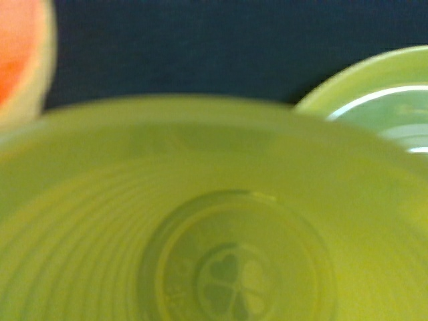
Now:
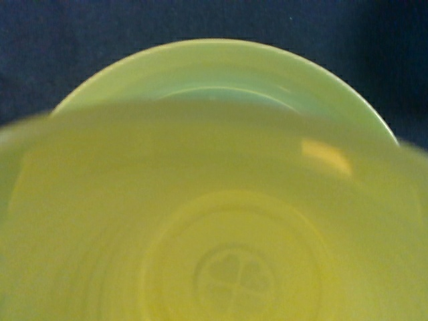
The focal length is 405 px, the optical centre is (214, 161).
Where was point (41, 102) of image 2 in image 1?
[276, 88]
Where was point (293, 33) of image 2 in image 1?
out of view
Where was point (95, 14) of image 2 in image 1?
[337, 10]
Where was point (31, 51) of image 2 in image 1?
[272, 38]
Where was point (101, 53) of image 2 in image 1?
[338, 47]
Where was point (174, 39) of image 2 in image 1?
[409, 41]
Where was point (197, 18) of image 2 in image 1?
out of view
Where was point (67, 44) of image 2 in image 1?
[307, 36]
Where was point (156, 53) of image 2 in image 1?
[408, 53]
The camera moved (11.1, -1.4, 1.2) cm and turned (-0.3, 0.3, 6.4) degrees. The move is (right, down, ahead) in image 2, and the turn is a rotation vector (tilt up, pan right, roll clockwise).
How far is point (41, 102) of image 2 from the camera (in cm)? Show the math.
Match in image 1: (276, 88)
Lens distortion: small
With the camera's turn undone = (276, 88) rotated by (0.3, -0.3, -6.4) degrees = (265, 80)
Disparity in x = 265 - 41 = 224 px
Pixels from centre = 265 - 214 = 51 px
Depth = (focal length * move right - pixels from centre * move ahead) / disparity = (405 * 11.1 - 51 * 1.2) / 224 = (4495.5 - 61.2) / 224 = 4434.3 / 224 = 19.8 cm
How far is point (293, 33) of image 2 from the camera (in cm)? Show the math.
Match in image 1: out of view, so can't triangulate
Estimated depth: about 19.9 cm
